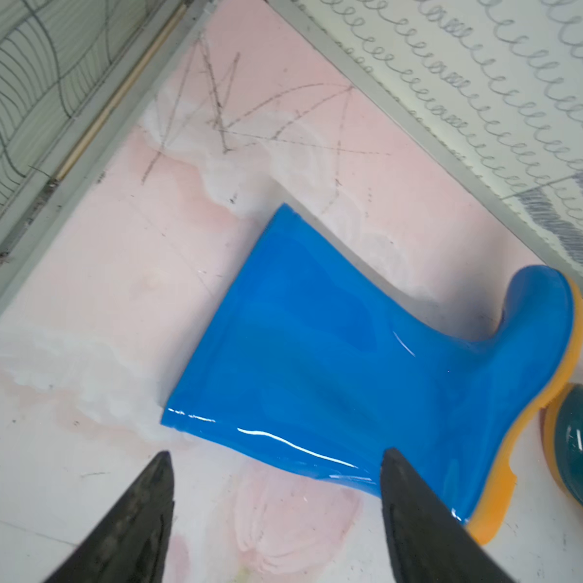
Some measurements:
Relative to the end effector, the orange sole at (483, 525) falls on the right.
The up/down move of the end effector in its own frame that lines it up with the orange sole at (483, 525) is 179 millimetres down.
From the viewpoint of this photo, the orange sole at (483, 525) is 249 millimetres away.
